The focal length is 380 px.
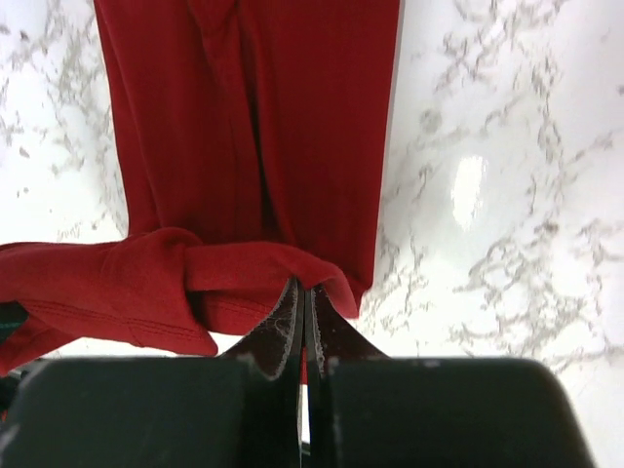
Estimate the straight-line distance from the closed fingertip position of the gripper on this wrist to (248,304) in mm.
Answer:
33

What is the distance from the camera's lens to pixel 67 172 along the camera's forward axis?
31.0 cm

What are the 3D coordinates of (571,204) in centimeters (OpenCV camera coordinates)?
(15.3, -1.8, 22.1)

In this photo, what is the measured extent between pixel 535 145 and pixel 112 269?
0.761 ft

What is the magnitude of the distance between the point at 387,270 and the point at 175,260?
0.150m

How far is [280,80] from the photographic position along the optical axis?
234 millimetres

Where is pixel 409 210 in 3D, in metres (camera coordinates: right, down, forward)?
(0.065, -0.016, 0.247)

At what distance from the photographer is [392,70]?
22.3cm

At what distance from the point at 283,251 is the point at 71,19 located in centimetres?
25.3

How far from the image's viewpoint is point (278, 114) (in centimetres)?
24.0

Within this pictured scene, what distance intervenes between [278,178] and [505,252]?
0.498ft

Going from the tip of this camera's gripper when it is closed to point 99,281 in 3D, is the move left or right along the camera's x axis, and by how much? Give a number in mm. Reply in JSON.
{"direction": "left", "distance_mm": 92}

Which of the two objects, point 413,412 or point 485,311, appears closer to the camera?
point 413,412

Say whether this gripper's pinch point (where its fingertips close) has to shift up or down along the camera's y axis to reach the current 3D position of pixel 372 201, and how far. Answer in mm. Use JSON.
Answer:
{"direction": "up", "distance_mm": 42}

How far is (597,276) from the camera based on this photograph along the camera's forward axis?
0.230 meters

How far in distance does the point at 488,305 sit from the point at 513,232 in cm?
5.3

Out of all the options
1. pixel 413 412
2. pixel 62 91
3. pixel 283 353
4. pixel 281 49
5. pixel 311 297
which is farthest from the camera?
pixel 62 91

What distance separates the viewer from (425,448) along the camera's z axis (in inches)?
1.17

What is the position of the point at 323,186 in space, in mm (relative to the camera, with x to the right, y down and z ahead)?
(8, -31, 248)

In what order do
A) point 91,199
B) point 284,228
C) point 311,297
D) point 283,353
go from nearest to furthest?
point 283,353 → point 311,297 → point 284,228 → point 91,199

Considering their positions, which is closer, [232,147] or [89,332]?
[89,332]

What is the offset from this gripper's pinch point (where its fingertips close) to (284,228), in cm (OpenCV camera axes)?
(-1.5, -2.5, 10.6)

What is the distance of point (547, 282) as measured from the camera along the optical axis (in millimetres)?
239

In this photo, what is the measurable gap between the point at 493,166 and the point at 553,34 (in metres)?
0.072

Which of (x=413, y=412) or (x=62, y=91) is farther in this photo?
(x=62, y=91)

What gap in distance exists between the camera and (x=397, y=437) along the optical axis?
0.030 metres

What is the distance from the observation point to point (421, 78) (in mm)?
221
